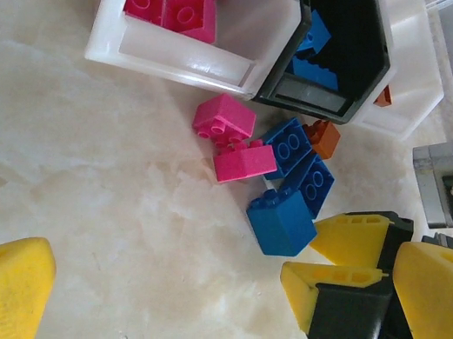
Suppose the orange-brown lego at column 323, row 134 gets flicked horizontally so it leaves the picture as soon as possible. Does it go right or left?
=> Right
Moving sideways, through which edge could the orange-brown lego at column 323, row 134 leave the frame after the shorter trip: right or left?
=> Right
